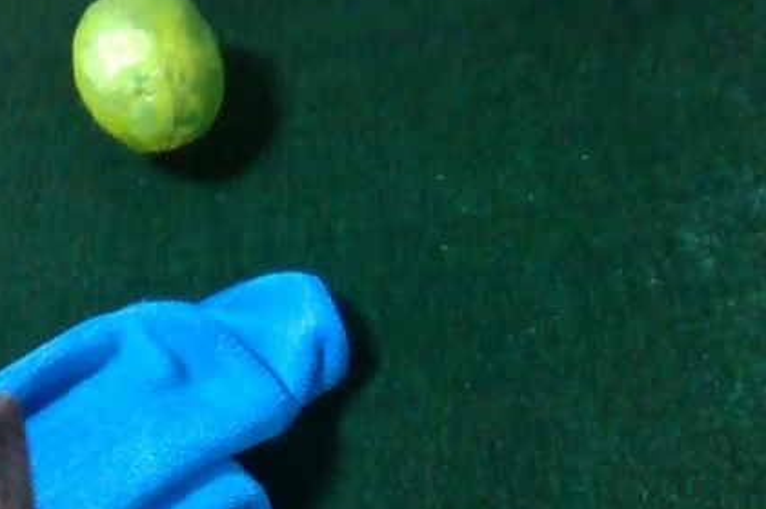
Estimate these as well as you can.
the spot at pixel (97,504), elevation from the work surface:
55 millimeters
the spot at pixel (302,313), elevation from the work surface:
22 millimeters
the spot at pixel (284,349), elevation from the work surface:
20 millimeters
